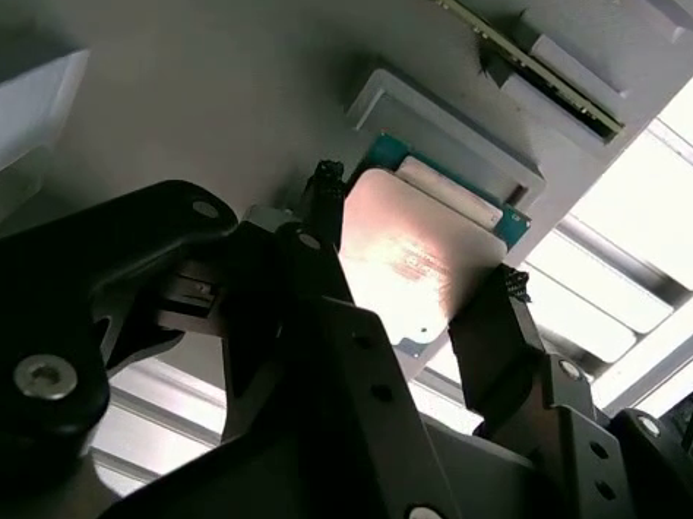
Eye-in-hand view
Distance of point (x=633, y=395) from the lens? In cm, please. 22.4 cm
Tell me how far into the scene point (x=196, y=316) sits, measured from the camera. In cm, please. 10.5 cm
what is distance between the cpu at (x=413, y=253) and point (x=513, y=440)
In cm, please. 5.4 cm
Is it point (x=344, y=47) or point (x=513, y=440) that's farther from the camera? point (x=344, y=47)
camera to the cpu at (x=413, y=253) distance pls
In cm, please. 14.4 cm
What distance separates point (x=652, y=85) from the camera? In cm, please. 15.7 cm
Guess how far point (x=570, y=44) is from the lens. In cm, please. 15.3 cm
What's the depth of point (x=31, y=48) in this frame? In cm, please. 15.2 cm
